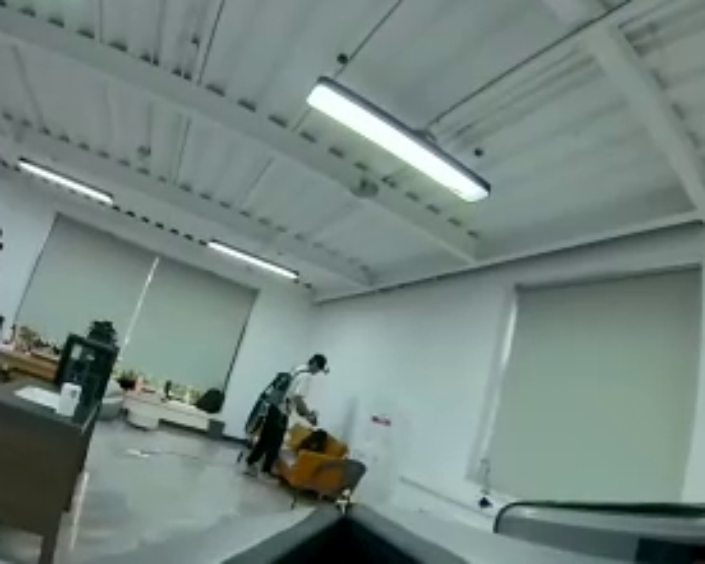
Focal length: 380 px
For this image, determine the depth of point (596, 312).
102.6in.
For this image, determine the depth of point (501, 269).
134.2in.
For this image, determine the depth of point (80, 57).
79.4in.
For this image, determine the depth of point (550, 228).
111.9in.
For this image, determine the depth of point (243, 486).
138.8in.
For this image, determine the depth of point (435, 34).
66.4in.
